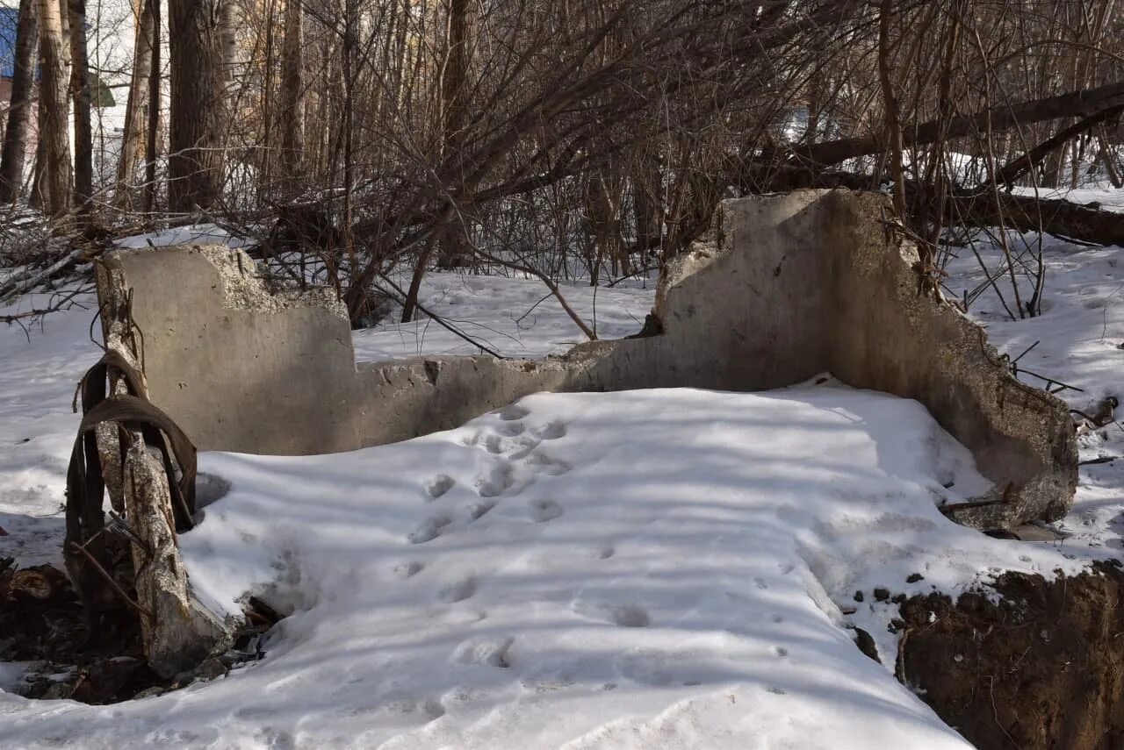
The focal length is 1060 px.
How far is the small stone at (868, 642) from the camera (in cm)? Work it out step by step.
Endpoints: (856, 626), (880, 664)
True span: about 12.8 cm
Span in pixels = sqrt((880 - 856)^2 + (664 - 626)^2) = 45 px
Depth = focal length * true span / span in pixels = 1060 * 12.8 / 45 = 301.5 cm
